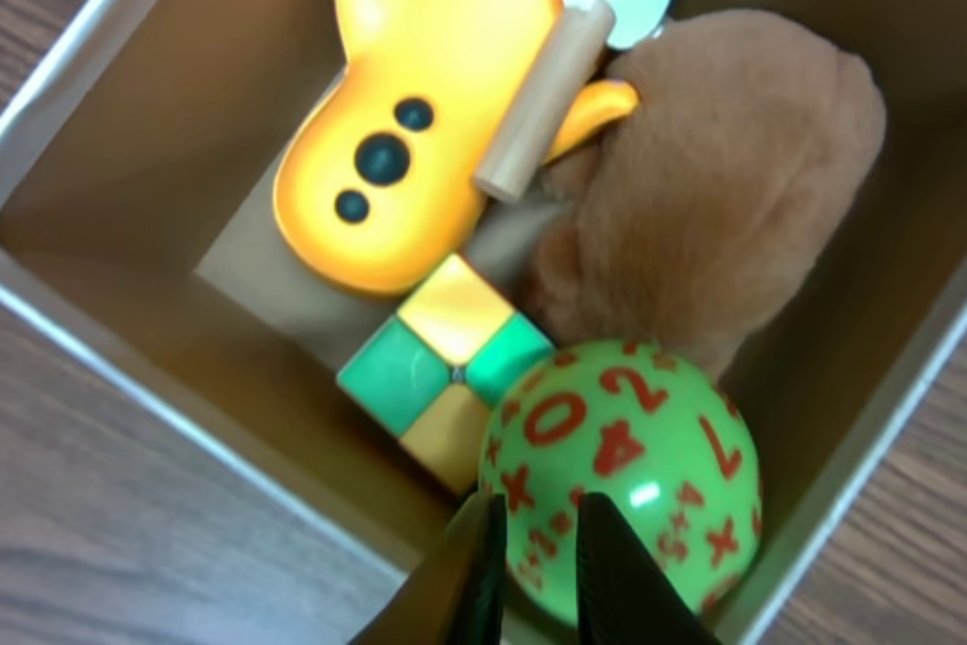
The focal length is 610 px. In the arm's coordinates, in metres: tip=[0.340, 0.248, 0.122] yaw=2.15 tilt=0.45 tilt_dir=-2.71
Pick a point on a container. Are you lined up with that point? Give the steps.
Container: pixel (100, 225)
Where the gripper would land: (520, 486)
Offset right in the image ≈ -0.109 m
Offset up in the image ≈ 0.057 m
Image right, in the arm's axes = (cos(yaw), sin(yaw)) = (cos(2.15), sin(2.15)) = (-0.547, 0.837)
Image up, in the arm's axes = (-sin(yaw), cos(yaw)) = (-0.837, -0.547)
Move = offset right · image right + offset up · image up = -0.109 · (-0.547, 0.837) + 0.057 · (-0.837, -0.547) = (0.012, -0.122) m
Goal = tip + move = (0.340, 0.248) + (0.012, -0.122) = (0.352, 0.126) m
Length of the move = √(0.012² + (-0.122)²) = 0.123 m
Lined up (within 0.02 m)? 0.123 ≥ 0.02, so no
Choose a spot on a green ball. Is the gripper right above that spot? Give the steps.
Green ball: pixel (616, 423)
Where the gripper would land: (520, 486)
Offset right in the image ≈ 0.018 m
Offset up in the image ≈ 0.012 m
Image right, in the arm's axes = (cos(yaw), sin(yaw)) = (cos(2.15), sin(2.15)) = (-0.547, 0.837)
Image up, in the arm's axes = (-sin(yaw), cos(yaw)) = (-0.837, -0.547)
Move = offset right · image right + offset up · image up = 0.018 · (-0.547, 0.837) + 0.012 · (-0.837, -0.547) = (-0.020, 0.009) m
Goal = tip + move = (0.340, 0.248) + (-0.020, 0.009) = (0.320, 0.257) m
Length of the move = √((-0.020)² + 0.009²) = 0.022 m
Lined up (within 0.02 m)? 0.022 ≥ 0.02, so no
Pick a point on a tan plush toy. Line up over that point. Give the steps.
Tan plush toy: pixel (711, 189)
Where the gripper would land: (520, 486)
Offset right in the image ≈ 0.045 m
Offset up in the image ≈ 0.063 m
Image right, in the arm's axes = (cos(yaw), sin(yaw)) = (cos(2.15), sin(2.15)) = (-0.547, 0.837)
Image up, in the arm's axes = (-sin(yaw), cos(yaw)) = (-0.837, -0.547)
Move = offset right · image right + offset up · image up = 0.045 · (-0.547, 0.837) + 0.063 · (-0.837, -0.547) = (-0.077, 0.003) m
Goal = tip + move = (0.340, 0.248) + (-0.077, 0.003) = (0.263, 0.251) m
Length of the move = √((-0.077)² + 0.003²) = 0.077 m
Already lined up (within 0.02 m)? 0.077 ≥ 0.02, so no
